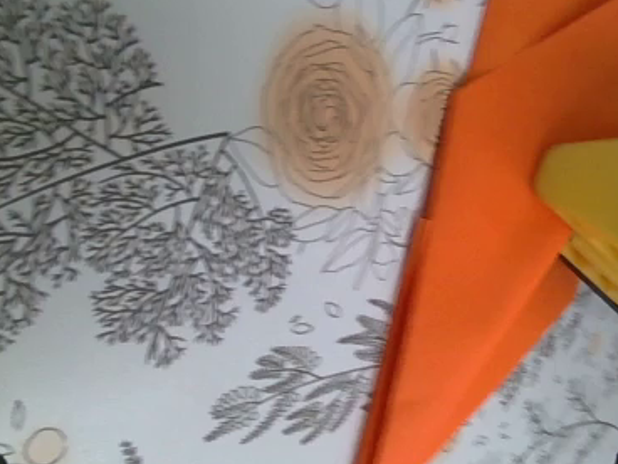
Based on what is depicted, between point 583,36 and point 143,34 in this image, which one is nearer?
point 143,34

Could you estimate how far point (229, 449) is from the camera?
0.471ft

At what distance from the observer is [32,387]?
0.11 meters

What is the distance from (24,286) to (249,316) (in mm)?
50

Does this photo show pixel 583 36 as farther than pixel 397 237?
Yes

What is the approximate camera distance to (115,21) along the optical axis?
11.4cm

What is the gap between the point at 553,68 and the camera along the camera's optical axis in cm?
19.2

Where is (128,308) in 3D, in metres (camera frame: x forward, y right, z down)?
(0.123, -0.034, 0.014)

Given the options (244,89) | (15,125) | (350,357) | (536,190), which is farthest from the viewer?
(536,190)

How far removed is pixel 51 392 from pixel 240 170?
5.6cm

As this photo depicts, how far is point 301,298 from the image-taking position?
15.3 centimetres

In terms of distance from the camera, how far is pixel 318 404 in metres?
0.16

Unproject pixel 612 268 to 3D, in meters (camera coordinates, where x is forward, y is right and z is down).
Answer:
(0.188, 0.087, 0.010)

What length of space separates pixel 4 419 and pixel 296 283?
67 mm

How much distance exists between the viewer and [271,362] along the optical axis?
0.15m

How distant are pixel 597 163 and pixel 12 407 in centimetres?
15.1

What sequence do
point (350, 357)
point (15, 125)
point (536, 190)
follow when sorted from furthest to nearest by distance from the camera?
point (536, 190) → point (350, 357) → point (15, 125)

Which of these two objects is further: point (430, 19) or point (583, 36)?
point (583, 36)

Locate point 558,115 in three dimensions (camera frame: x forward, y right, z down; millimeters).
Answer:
(191, 72, -34)

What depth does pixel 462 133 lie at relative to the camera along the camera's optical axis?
18.0 cm

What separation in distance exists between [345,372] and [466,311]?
0.133 ft

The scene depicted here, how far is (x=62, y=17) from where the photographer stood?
0.353ft

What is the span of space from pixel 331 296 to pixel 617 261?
82 millimetres
